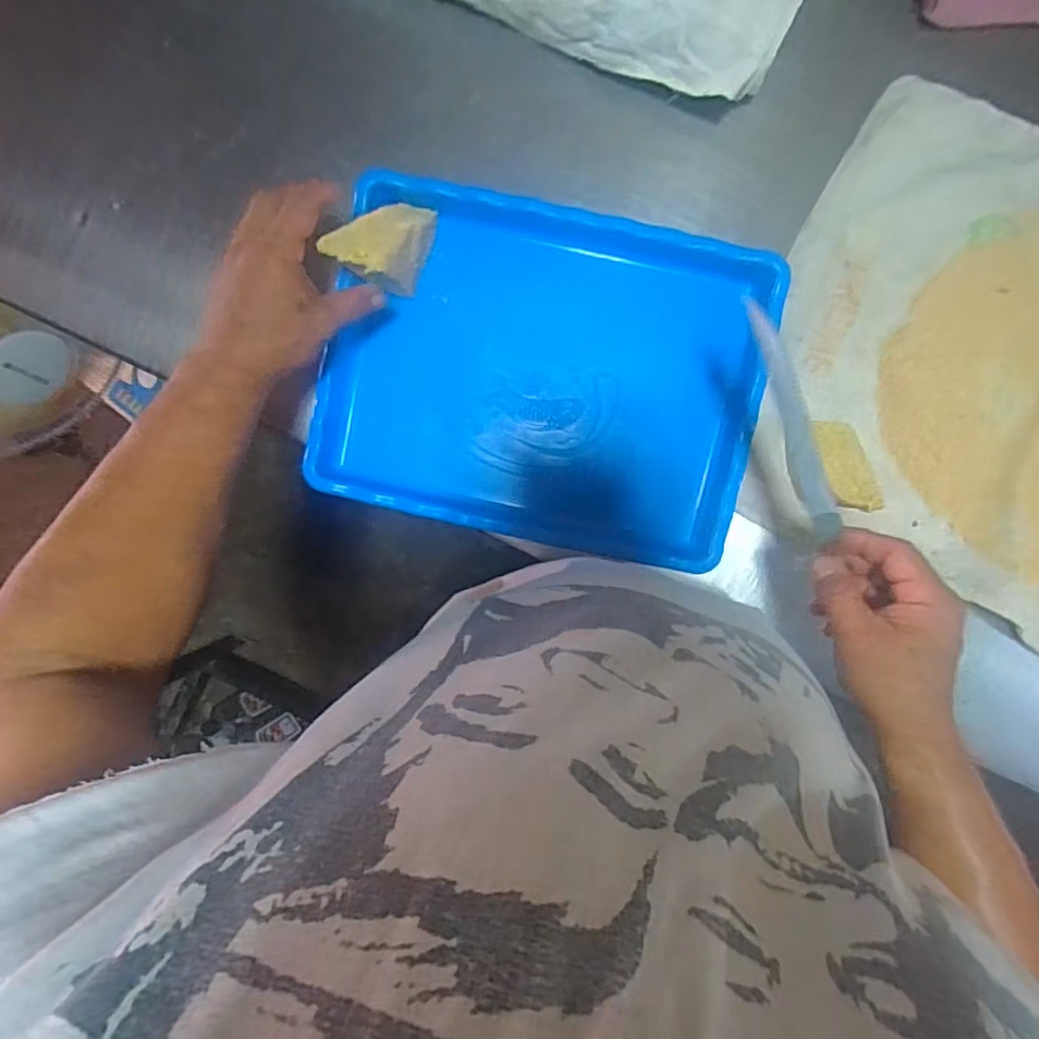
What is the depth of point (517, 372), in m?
0.534
